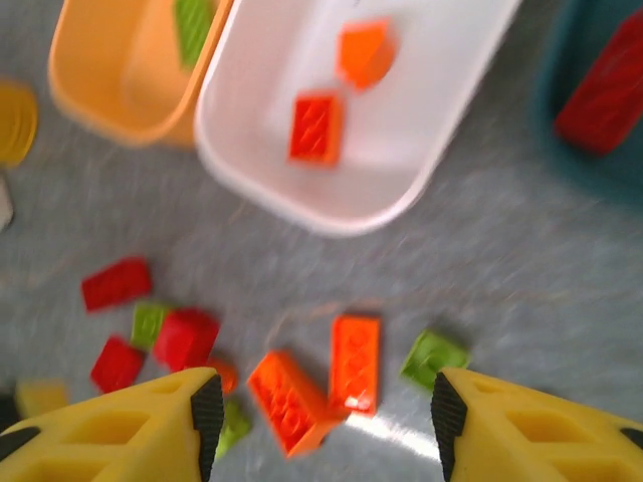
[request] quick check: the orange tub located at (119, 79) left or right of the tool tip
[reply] Left.
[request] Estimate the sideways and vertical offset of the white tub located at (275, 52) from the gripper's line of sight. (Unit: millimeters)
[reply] Left: 37 millimeters, up: 69 millimeters.
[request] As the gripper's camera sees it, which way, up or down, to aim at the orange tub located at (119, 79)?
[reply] Up.
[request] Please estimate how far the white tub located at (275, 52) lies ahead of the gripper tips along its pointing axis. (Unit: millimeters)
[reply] Approximately 249 millimeters.
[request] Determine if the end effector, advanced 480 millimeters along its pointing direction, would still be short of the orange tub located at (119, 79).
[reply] No.
